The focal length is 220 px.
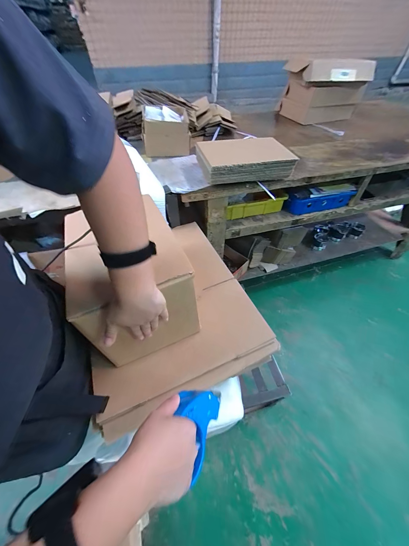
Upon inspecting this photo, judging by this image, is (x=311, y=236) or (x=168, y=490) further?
(x=311, y=236)

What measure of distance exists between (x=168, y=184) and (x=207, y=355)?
59.1 centimetres

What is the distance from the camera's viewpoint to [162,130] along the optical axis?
0.86m

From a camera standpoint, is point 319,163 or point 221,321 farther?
point 319,163

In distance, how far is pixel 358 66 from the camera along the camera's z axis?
1.03m

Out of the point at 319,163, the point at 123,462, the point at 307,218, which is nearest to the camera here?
the point at 123,462

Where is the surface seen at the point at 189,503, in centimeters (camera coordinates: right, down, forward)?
(-5.6, 87.8, 82.6)

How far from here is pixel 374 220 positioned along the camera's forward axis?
1.56 meters

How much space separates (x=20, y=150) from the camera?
0.18 metres

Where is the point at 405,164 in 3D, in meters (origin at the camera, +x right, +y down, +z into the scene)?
(0.911, -0.492, 0.979)

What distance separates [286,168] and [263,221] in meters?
0.27

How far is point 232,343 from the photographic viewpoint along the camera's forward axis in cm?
55.2

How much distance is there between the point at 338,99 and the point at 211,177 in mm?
1035

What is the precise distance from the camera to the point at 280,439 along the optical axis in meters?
0.94

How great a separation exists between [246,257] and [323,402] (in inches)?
30.96

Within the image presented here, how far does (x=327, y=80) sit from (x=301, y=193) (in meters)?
0.62

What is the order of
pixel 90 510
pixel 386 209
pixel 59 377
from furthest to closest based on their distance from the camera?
pixel 386 209 > pixel 59 377 > pixel 90 510

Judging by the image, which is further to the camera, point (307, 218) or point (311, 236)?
point (311, 236)

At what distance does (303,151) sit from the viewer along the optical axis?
99.6 cm

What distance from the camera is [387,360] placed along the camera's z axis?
111.3 cm

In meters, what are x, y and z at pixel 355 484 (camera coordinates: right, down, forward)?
(0.576, 0.808, 0.827)

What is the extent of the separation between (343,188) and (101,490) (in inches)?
49.06

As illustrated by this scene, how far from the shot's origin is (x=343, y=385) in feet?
3.49
